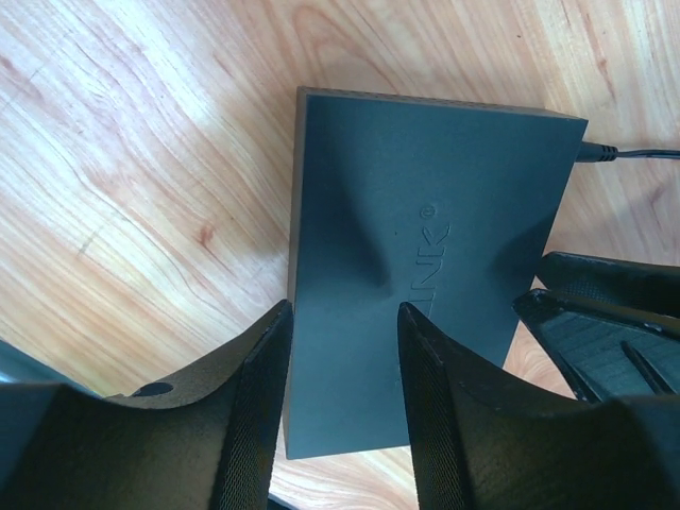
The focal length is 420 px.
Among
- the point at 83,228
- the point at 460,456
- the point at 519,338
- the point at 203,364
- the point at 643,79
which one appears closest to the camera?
the point at 460,456

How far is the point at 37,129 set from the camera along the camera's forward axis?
129mm

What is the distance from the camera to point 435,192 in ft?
0.46

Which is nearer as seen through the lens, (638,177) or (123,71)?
(123,71)

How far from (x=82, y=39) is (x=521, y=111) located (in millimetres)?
142

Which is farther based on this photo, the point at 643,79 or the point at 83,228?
the point at 643,79

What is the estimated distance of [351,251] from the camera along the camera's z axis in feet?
0.48

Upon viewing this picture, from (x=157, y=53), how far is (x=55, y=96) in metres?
0.03

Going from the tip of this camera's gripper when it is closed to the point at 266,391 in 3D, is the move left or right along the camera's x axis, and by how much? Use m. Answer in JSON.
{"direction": "left", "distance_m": 0.019}

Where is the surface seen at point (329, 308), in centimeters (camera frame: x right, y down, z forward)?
(-0.6, 1.9, 15.5)

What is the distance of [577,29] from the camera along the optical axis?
0.499 feet

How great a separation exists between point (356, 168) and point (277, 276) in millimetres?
63

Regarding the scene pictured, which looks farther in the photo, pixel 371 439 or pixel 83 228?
pixel 371 439

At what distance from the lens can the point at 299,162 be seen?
0.446 feet

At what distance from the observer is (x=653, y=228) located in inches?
8.13

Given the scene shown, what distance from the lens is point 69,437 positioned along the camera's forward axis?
0.118ft

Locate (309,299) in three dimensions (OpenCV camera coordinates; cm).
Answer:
(-1.4, 1.5, 15.1)

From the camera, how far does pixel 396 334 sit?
0.550ft

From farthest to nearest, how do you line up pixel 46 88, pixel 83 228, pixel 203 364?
pixel 83 228 → pixel 46 88 → pixel 203 364

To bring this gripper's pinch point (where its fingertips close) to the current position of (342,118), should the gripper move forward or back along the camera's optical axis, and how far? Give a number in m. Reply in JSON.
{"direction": "back", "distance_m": 0.026}

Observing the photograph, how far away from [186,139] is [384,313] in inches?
3.75

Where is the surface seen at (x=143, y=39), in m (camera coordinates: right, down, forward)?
(-0.062, -0.066, 0.125)

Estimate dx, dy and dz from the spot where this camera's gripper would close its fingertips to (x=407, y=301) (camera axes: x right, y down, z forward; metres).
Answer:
(0.024, -0.004, 0.012)

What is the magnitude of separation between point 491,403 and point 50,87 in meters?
0.15

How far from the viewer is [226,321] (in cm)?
17.7

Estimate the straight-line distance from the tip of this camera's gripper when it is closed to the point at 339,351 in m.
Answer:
0.02

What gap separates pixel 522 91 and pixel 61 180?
0.556ft
